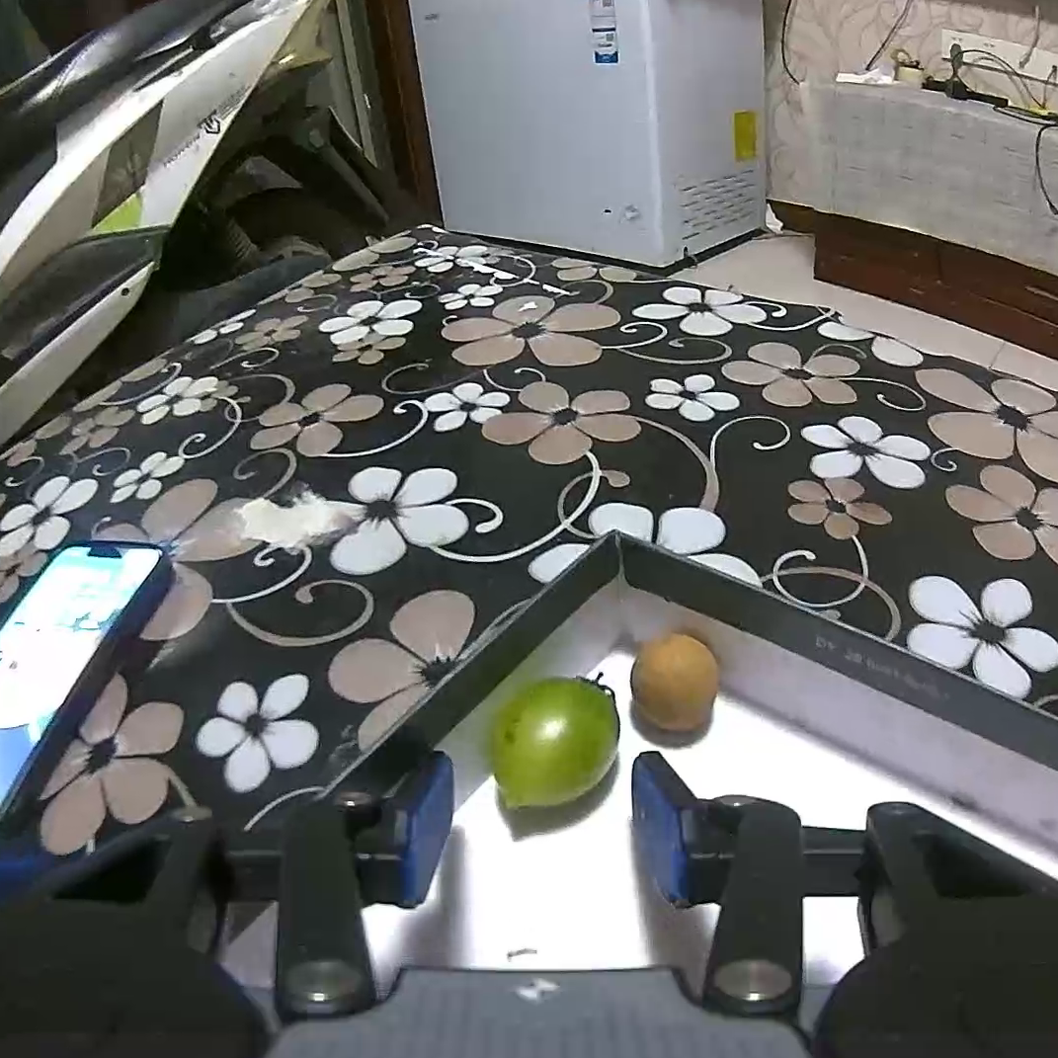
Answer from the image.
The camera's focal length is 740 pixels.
The width across the green fruit seen at (553, 738) works out to 31 mm.
The small brown fruit seen at (674, 675) is approximately 23 mm in width.
